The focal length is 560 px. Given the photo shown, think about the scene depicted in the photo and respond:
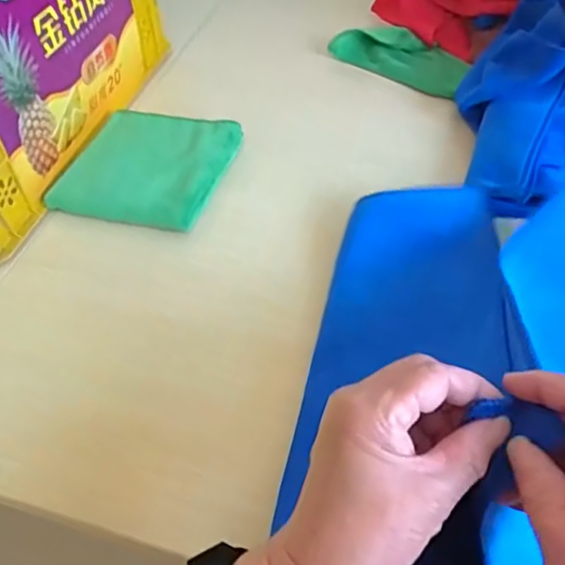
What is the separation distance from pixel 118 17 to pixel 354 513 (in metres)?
0.683

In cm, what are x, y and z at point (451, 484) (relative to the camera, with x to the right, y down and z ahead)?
(7.2, 8.6, 23.9)

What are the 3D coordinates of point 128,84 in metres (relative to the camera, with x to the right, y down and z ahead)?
(-0.210, -0.271, 0.767)

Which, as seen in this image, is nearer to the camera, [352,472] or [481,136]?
[352,472]

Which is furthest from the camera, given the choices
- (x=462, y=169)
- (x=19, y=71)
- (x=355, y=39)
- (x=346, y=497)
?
(x=355, y=39)

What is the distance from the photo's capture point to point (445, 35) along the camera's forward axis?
79.6 centimetres

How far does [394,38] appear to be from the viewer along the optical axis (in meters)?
0.779

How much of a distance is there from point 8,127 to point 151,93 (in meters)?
0.273

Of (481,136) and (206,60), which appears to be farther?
(206,60)

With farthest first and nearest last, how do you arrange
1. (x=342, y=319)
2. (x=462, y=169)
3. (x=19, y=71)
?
1. (x=462, y=169)
2. (x=19, y=71)
3. (x=342, y=319)

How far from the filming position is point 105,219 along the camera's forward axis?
0.607m

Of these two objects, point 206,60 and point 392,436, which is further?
point 206,60

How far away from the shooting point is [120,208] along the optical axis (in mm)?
605

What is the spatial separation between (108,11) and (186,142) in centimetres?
20.2

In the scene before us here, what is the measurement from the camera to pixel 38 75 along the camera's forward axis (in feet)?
1.891

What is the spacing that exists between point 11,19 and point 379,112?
0.410 metres

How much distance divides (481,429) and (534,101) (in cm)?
45.4

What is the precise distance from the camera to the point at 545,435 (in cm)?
25.7

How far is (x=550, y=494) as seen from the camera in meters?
0.228

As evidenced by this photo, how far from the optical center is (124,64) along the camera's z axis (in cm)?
74.9

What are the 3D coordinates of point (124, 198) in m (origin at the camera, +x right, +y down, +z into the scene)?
(-0.171, -0.090, 0.608)

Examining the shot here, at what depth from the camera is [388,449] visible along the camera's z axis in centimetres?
23.7

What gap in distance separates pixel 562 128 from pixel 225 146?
0.356 meters
